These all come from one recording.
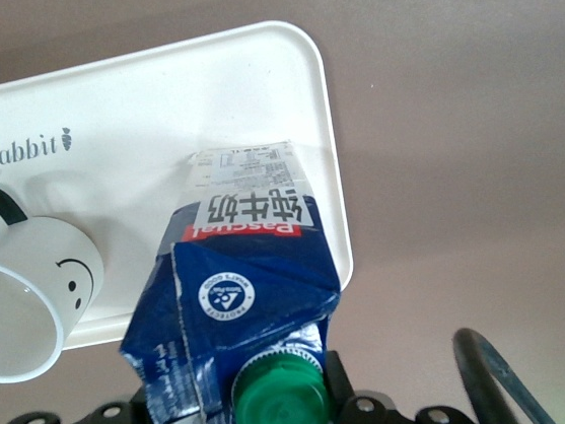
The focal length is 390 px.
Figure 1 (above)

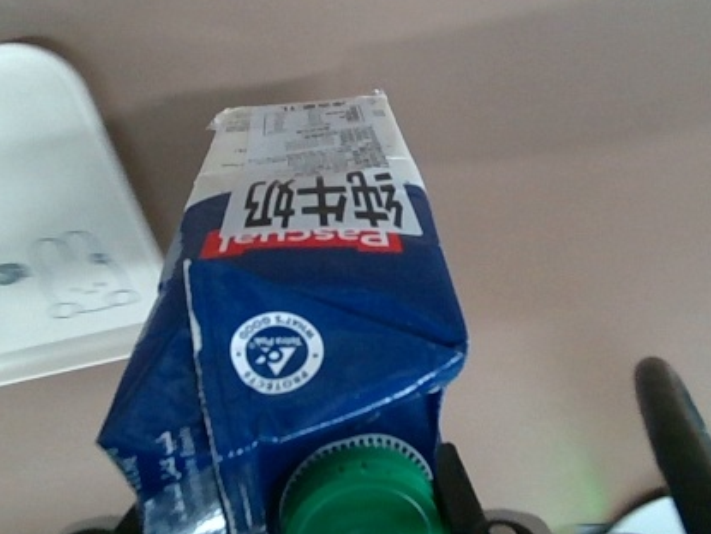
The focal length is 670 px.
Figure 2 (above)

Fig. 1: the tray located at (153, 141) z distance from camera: 28.4 centimetres
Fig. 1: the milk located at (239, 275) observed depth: 13.5 centimetres
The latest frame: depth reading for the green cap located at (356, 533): 13.0 centimetres
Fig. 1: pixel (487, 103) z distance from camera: 29.3 centimetres
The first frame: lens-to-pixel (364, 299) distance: 35.3 centimetres
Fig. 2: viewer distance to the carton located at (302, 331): 13.3 centimetres
